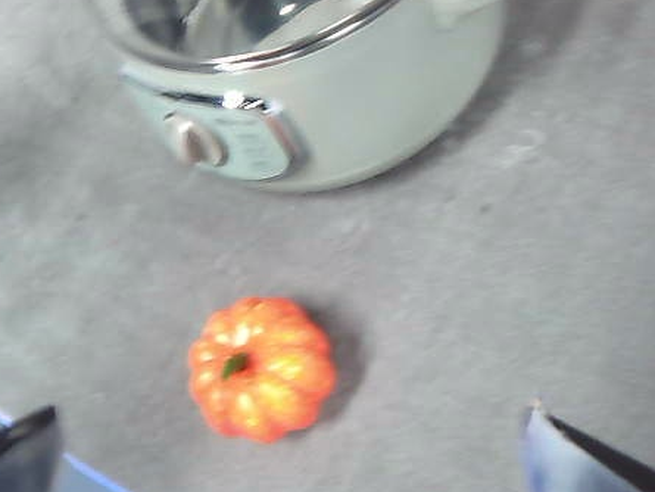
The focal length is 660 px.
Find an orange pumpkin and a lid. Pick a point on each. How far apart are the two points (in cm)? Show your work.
Orange pumpkin: pixel (261, 363), depth: about 35.7 cm
Lid: pixel (186, 6), depth: about 47.7 cm
Difference in the image plane: about 25.0 cm
Depth difference = 47.7 - 35.7 = 12.0 cm
Distance = sqrt(difference in the image plane^2 + depth difference^2) = sqrt(25.0^2 + 12.0^2) = 27.7 cm
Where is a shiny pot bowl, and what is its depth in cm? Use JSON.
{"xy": [298, 68], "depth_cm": 32.6}
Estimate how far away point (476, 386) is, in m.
0.367
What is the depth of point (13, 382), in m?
0.465
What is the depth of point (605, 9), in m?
0.438
